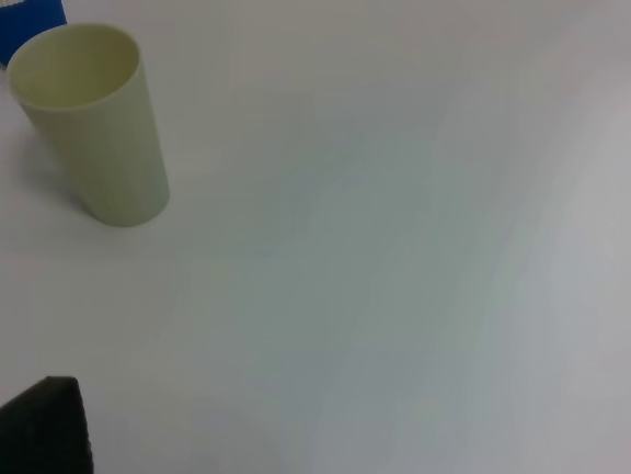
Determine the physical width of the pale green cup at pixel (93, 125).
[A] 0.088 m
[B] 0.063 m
[B] 0.063 m
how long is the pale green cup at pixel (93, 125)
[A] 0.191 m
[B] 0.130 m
[B] 0.130 m
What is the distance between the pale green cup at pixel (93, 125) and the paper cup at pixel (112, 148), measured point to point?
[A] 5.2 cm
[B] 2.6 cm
[B] 2.6 cm
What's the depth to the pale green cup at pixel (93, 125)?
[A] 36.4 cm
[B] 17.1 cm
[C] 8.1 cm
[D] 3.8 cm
[A] 36.4 cm
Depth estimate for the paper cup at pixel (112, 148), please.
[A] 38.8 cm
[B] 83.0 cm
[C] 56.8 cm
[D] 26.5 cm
[A] 38.8 cm
